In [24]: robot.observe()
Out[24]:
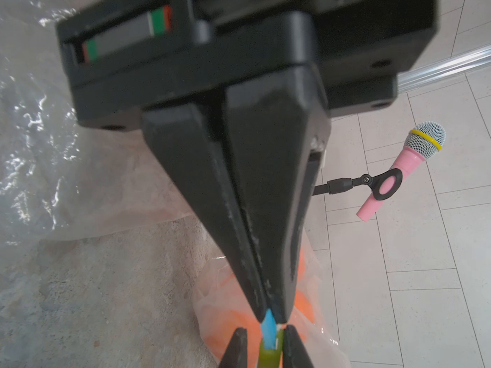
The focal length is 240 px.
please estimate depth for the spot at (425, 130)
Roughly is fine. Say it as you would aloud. Thirty-four centimetres
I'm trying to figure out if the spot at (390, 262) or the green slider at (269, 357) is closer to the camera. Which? The green slider at (269, 357)
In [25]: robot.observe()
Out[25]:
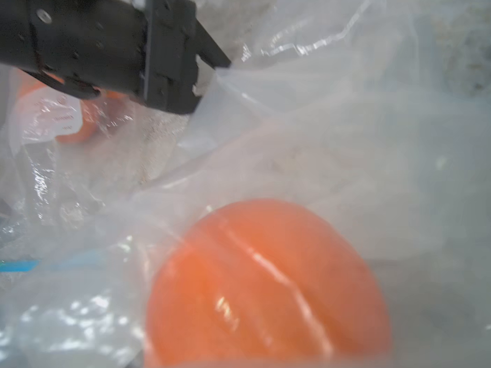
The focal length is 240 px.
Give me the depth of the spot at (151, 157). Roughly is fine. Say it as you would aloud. Twenty-nine centimetres
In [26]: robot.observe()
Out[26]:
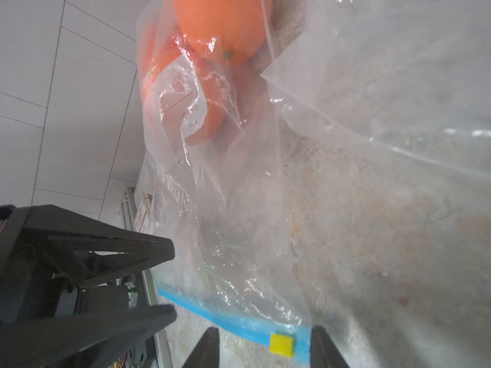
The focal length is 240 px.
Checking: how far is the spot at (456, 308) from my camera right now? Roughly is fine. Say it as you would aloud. Eight centimetres
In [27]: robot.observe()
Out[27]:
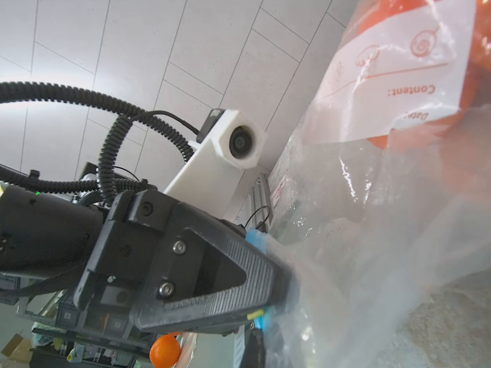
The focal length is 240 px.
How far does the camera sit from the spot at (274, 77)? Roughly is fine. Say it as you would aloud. Fifty-five centimetres
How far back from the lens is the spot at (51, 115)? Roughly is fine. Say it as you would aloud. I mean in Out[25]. Twenty-nine centimetres
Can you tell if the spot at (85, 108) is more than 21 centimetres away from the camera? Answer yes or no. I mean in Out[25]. Yes
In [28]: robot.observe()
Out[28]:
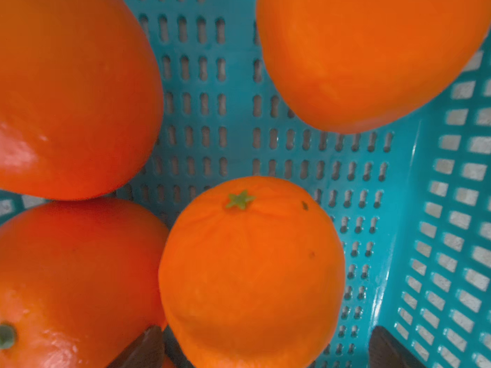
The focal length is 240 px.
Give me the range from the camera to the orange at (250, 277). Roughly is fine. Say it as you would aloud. Eight centimetres
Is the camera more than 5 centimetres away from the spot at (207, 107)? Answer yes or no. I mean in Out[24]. Yes
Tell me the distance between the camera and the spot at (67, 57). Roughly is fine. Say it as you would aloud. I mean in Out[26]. Forty-seven centimetres
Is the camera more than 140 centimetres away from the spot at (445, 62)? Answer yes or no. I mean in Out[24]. No
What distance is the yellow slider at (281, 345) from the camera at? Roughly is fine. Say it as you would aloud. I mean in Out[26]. Thirteen centimetres
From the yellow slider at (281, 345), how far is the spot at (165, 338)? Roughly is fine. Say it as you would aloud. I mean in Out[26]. Twenty-two centimetres
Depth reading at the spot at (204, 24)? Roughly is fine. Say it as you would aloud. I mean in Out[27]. Fifty-two centimetres
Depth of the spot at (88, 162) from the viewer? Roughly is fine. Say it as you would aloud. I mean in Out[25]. Thirty-three centimetres
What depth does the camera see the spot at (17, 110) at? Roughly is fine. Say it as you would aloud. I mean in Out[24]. Fifteen centimetres
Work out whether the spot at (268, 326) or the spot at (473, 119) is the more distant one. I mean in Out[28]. The spot at (473, 119)
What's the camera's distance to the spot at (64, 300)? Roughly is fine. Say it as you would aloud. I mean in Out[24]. Fifteen centimetres
